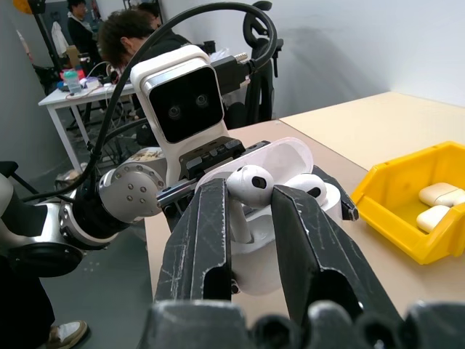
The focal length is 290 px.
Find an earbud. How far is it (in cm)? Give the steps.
Pixel: (310, 183)
Endpoints: (294, 176), (326, 195)
Size in the image = sqrt((326 - 294)^2 + (195 - 176)^2) = 37 px
Actual size: about 1.4 cm
Distance = focal length * actual size / size in the image = 290 * 1.4 / 37 = 11.0 cm
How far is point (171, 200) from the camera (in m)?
0.152
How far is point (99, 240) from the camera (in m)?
0.285
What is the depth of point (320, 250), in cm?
6.3
